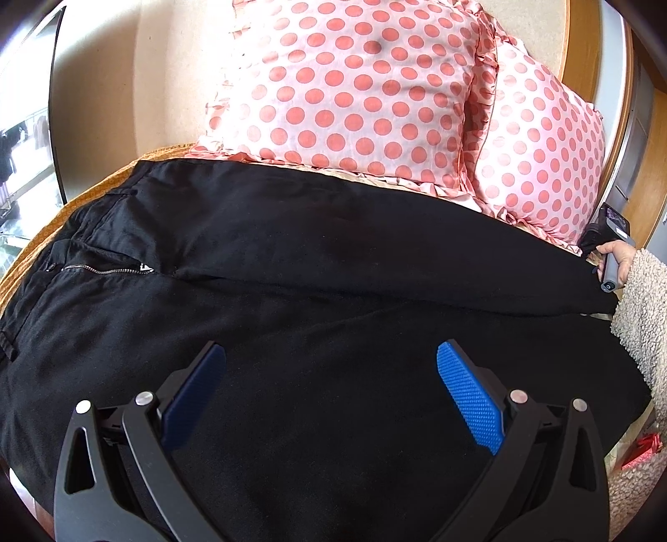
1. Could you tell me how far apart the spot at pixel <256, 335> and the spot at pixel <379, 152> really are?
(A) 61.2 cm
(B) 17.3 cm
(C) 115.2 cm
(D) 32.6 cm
(D) 32.6 cm
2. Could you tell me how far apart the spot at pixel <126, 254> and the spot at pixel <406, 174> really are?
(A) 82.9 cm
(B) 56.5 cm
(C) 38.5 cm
(C) 38.5 cm
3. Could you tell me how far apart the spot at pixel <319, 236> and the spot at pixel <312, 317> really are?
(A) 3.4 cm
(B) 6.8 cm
(B) 6.8 cm
